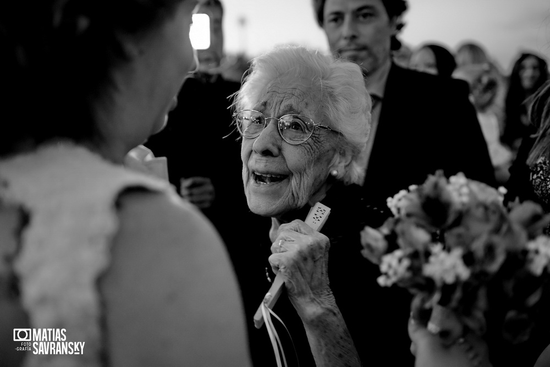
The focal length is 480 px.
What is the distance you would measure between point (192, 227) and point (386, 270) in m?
0.51

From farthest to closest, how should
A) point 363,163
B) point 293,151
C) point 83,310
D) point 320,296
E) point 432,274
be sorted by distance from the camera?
point 363,163, point 293,151, point 320,296, point 432,274, point 83,310

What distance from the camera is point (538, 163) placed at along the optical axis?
2.08 meters

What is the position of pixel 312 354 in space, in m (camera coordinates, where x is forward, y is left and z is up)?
(1.86, -0.14, -0.67)

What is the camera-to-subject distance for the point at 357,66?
7.48 ft

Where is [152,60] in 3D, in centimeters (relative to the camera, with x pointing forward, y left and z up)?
(83, 21, 21)

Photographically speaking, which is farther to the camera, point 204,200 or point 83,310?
point 204,200

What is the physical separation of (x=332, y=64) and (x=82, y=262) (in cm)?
175

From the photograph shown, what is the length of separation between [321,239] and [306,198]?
32 cm

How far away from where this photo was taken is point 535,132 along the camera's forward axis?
2.43 m

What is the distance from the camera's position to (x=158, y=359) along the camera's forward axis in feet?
2.40

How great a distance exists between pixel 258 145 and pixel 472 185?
1.15m

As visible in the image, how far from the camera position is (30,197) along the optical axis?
74cm

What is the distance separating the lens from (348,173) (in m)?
2.20

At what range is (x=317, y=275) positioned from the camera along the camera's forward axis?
5.90 ft

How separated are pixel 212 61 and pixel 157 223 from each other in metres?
3.46

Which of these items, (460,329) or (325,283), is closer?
(460,329)

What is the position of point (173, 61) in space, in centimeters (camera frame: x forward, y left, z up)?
(87, 18, 22)

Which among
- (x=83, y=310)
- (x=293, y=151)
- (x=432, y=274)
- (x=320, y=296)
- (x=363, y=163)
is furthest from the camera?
(x=363, y=163)

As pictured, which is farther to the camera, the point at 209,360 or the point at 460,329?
the point at 460,329

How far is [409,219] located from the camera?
3.69 feet

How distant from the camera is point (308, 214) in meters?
1.98

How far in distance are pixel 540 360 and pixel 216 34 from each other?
3705 millimetres
